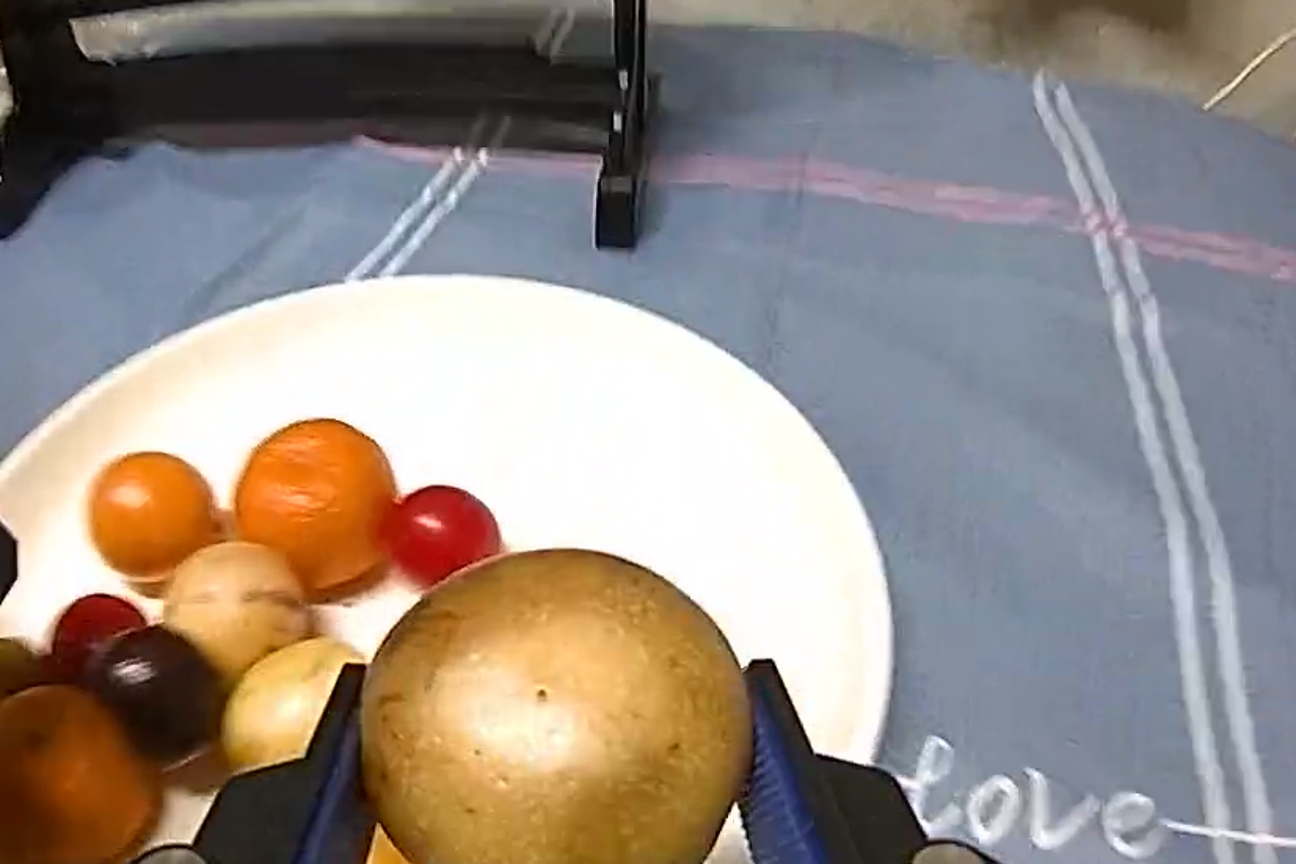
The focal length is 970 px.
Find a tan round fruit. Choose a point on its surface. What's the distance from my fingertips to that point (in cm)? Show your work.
Where the fingertips would meet: at (572, 709), depth ≈ 12.9 cm
Tan round fruit: at (556, 718), depth ≈ 9.4 cm
Ahead = object depth - fingertip depth = 9.4 - 12.9 = -3.5 cm
Right of the fingertips ≈ -0.2 cm
Down from the fingertips ≈ -0.9 cm
Straight-line distance = sqrt(ahead^2 + right^2 + down^2) = sqrt((-3.5)^2 + (-0.2)^2 + (-0.9)^2) = 3.6 cm
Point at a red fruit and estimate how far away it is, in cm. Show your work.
Location: (441, 527)
Opposite edges: (388, 555), (486, 507)
Size in the image = sqrt((486 - 388)^2 + (555 - 507)^2) = 109 px
Actual size ≈ 2.8 cm
Depth = focal length * actual size / size in the image = 970 * 2.8 / 109 = 24.9 cm
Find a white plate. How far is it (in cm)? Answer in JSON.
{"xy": [581, 414], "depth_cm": 29.3}
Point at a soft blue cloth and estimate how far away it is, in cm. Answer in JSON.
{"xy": [1226, 533], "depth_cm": 24.7}
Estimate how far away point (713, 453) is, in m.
0.27
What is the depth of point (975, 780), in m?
0.20
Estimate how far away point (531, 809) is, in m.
0.09
